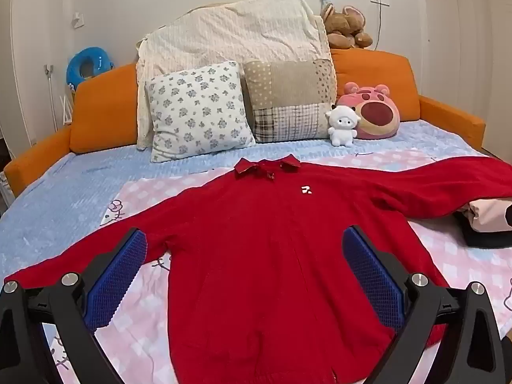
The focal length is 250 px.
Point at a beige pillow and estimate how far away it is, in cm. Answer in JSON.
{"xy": [291, 95], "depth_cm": 93.8}
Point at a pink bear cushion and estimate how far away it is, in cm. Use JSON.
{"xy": [372, 104], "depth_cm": 95.4}
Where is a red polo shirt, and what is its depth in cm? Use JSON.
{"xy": [278, 319], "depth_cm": 29.5}
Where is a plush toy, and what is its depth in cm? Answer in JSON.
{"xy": [342, 118], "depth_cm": 93.2}
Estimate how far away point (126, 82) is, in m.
1.032
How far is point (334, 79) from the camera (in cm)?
101.5
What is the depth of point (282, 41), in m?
1.100
